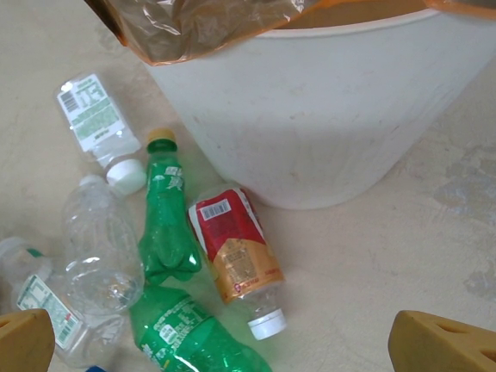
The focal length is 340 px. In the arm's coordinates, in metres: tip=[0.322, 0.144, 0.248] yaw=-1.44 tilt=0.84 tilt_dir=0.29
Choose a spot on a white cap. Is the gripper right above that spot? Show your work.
White cap: pixel (269, 325)
Spot straight below the gripper: (265, 330)
Gap right in the picture ≈ 0.004 m
Gap up in the picture ≈ 0.005 m
Picture right, in the arm's axes = (cos(yaw), sin(yaw)) = (cos(-1.44), sin(-1.44)) = (0.130, -0.991)
Picture up, in the arm's axes = (-sin(yaw), cos(yaw)) = (0.991, 0.130)
Move = gap right × picture right + gap up × picture up = 0.004 × (0.130, -0.991) + 0.005 × (0.991, 0.130) = (0.005, -0.003) m
New position = tip + move = (0.322, 0.144) + (0.005, -0.003) = (0.327, 0.141) m
Distance to move = √(0.005² + (-0.003)²) = 0.006 m
Lined up (within 0.02 m)? 0.006 < 0.02, so yes
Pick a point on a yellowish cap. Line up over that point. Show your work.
Yellowish cap: pixel (158, 133)
Spot straight below the gripper: (265, 330)
Gap right in the picture ≈ -0.103 m
Gap up in the picture ≈ 0.195 m
Picture right, in the arm's axes = (cos(yaw), sin(yaw)) = (cos(-1.44), sin(-1.44)) = (0.130, -0.991)
Picture up, in the arm's axes = (-sin(yaw), cos(yaw)) = (0.991, 0.130)
Move = gap right × picture right + gap up × picture up = -0.103 × (0.130, -0.991) + 0.195 × (0.991, 0.130) = (0.180, 0.127) m
New position = tip + move = (0.322, 0.144) + (0.180, 0.127) = (0.502, 0.271) m
Distance to move = √(0.180² + 0.127²) = 0.220 m
Lined up before the move (within 0.02 m)? 0.220 ≥ 0.02, so no
